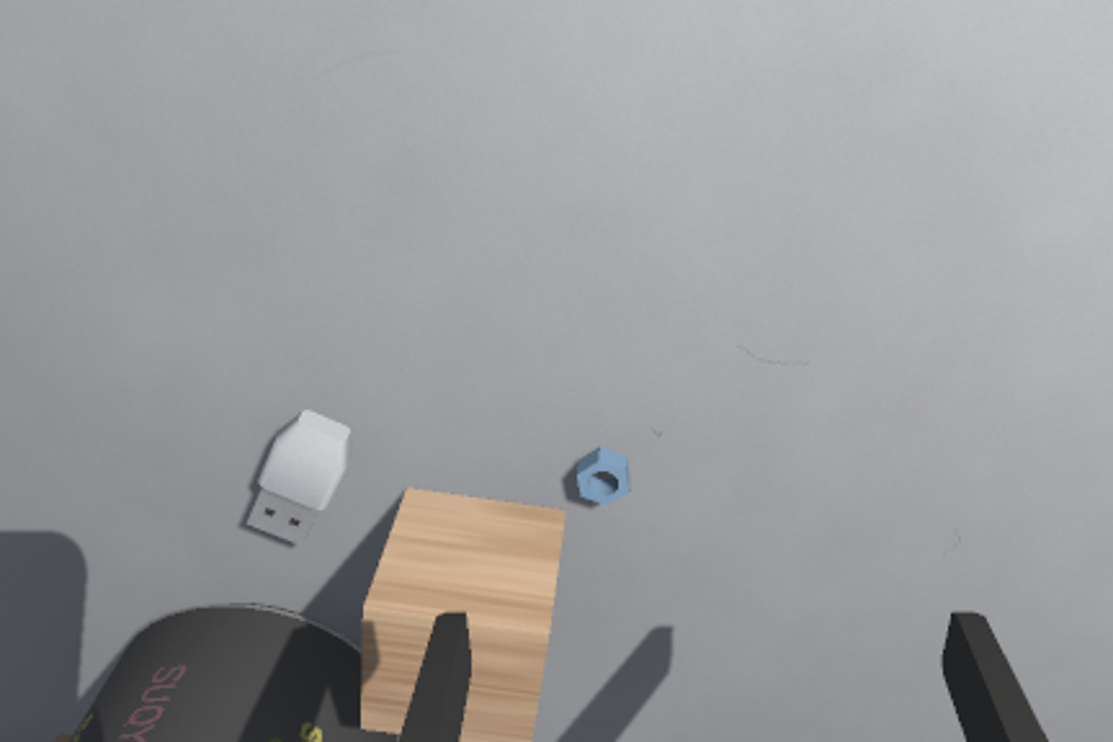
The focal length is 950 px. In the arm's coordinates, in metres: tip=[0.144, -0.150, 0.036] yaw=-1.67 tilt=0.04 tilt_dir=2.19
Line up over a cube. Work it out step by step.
Cube: pixel (477, 578)
Going straight down, the gripper lands at: (695, 395)
Gap right in the image ~ -0.041 m
Gap up in the image ~ -0.027 m
Image right, in the arm's axes = (cos(yaw), sin(yaw)) = (cos(-1.67), sin(-1.67)) = (-0.099, -0.995)
Image up, in the arm's axes = (-sin(yaw), cos(yaw)) = (0.995, -0.099)
Move = gap right * image right + gap up * image up = -0.041 * (-0.099, -0.995) + (-0.027) * (0.995, -0.099) = (-0.023, 0.043) m
Target = tip + move = (0.144, -0.150) + (-0.023, 0.043) = (0.121, -0.107) m
Length of the move = sqrt((-0.023)**2 + 0.043**2) = 0.049 m
Lined up already (within 0.02 m)? 0.049 >= 0.02, so no
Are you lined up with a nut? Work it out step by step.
Nut: pixel (596, 485)
Going straight down, the gripper lands at: (695, 395)
Gap right in the image ~ -0.019 m
Gap up in the image ~ -0.021 m
Image right, in the arm's axes = (cos(yaw), sin(yaw)) = (cos(-1.67), sin(-1.67)) = (-0.099, -0.995)
Image up, in the arm's axes = (-sin(yaw), cos(yaw)) = (0.995, -0.099)
Move = gap right * image right + gap up * image up = -0.019 * (-0.099, -0.995) + (-0.021) * (0.995, -0.099) = (-0.019, 0.021) m
Target = tip + move = (0.144, -0.150) + (-0.019, 0.021) = (0.125, -0.129) m
Length of the move = sqrt((-0.019)**2 + 0.021**2) = 0.028 m
Lined up (within 0.02 m)? 0.028 >= 0.02, so no
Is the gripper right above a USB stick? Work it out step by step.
USB stick: pixel (300, 475)
Going straight down, the gripper lands at: (695, 395)
Gap right in the image ~ -0.077 m
Gap up in the image ~ -0.016 m
Image right, in the arm's axes = (cos(yaw), sin(yaw)) = (cos(-1.67), sin(-1.67)) = (-0.099, -0.995)
Image up, in the arm's axes = (-sin(yaw), cos(yaw)) = (0.995, -0.099)
Move = gap right * image right + gap up * image up = -0.077 * (-0.099, -0.995) + (-0.016) * (0.995, -0.099) = (-0.008, 0.078) m
Target = tip + move = (0.144, -0.150) + (-0.008, 0.078) = (0.136, -0.072) m
Length of the move = sqrt((-0.008)**2 + 0.078**2) = 0.078 m
Lined up (within 0.02 m)? 0.078 >= 0.02, so no
